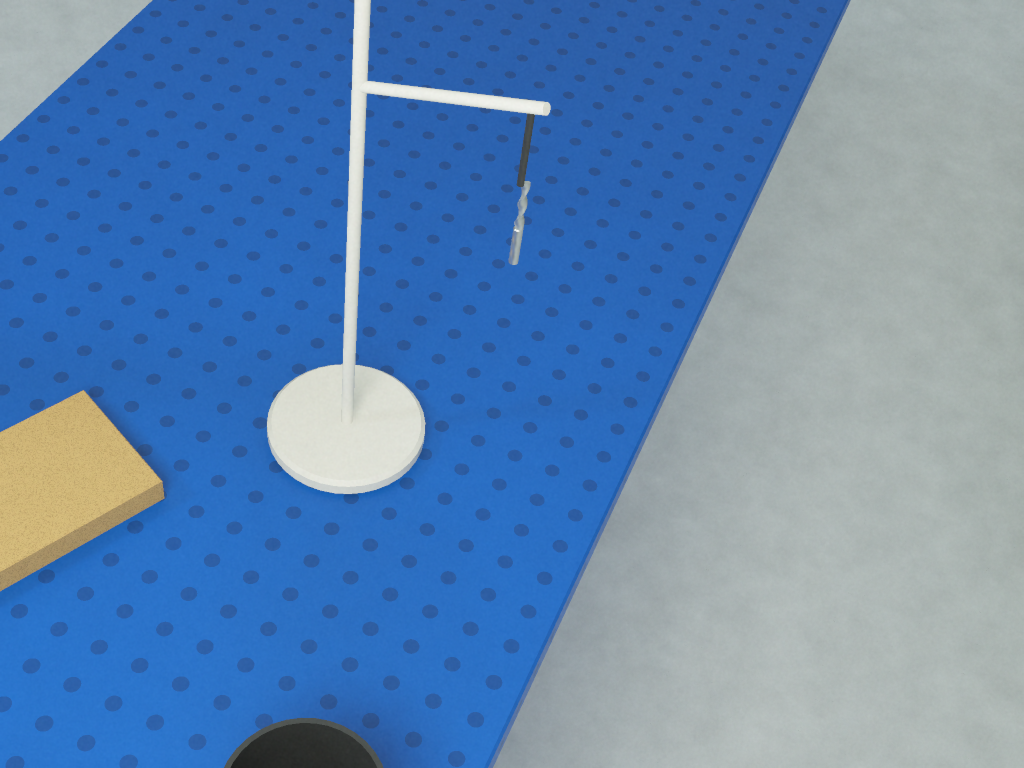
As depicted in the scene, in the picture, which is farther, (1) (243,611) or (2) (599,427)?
(2) (599,427)

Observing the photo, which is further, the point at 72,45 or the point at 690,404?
the point at 72,45

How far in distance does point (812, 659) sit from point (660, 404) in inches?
27.41

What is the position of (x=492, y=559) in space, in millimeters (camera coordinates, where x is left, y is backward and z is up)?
(13, -936, -114)

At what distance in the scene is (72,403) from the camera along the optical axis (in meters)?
0.95

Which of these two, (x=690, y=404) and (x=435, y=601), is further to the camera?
(x=690, y=404)

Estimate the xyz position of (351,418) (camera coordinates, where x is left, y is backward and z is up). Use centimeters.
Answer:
(10.9, -97.4, -2.3)

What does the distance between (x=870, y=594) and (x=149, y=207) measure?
3.293 feet

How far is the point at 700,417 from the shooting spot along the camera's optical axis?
6.105 feet

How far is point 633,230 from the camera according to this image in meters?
1.16

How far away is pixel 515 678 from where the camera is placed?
2.890 feet

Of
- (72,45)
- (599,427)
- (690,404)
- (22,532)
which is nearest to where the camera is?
(22,532)

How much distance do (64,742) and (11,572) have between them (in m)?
0.12

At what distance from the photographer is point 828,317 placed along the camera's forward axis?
6.585 ft

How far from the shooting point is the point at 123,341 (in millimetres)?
1021

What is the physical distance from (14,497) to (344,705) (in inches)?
9.78

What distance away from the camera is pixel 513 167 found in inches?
46.86

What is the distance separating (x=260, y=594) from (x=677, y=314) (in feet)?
1.29

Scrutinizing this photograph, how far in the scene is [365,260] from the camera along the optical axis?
1.10 metres

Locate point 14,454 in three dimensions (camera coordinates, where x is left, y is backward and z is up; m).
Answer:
(0.320, -0.923, -0.045)

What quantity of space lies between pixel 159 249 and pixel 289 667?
14.64 inches

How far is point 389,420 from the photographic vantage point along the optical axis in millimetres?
983

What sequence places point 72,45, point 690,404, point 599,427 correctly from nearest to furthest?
1. point 599,427
2. point 690,404
3. point 72,45
